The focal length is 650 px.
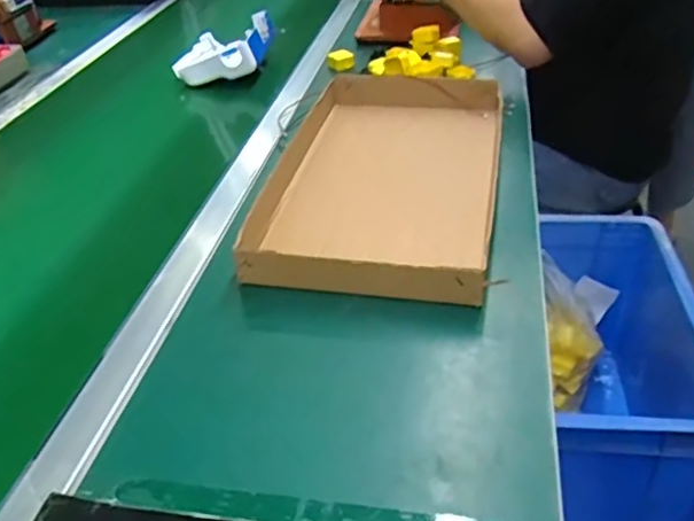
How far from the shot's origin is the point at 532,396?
51.7cm

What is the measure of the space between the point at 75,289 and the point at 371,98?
0.58 m

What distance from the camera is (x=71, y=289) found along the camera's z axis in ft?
3.56

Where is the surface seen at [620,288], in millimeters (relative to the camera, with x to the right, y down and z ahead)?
(449, 46, 1052)

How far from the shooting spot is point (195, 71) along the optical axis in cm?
106.9

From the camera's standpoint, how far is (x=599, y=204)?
1159mm

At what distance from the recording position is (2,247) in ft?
3.35

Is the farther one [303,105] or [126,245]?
[126,245]

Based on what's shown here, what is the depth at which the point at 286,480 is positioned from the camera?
475 millimetres

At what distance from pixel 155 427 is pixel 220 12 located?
64.39 inches

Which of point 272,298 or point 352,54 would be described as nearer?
point 272,298

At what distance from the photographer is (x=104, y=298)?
110.9cm

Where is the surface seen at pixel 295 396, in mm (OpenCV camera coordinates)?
(-43, 114, 543)

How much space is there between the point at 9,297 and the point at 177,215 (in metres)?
0.29

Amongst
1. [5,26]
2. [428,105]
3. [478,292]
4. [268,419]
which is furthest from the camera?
[5,26]

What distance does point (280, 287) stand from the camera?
0.65m

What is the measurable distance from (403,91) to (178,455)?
2.092 ft

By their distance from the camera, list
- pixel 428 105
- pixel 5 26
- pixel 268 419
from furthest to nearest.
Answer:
1. pixel 5 26
2. pixel 428 105
3. pixel 268 419

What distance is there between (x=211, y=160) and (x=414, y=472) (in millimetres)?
802

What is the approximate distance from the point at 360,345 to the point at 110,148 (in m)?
0.73

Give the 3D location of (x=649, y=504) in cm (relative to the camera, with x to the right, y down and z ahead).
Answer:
(37.2, 29.9, 78.3)

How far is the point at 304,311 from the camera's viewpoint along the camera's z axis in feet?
2.03

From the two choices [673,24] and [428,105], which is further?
[673,24]
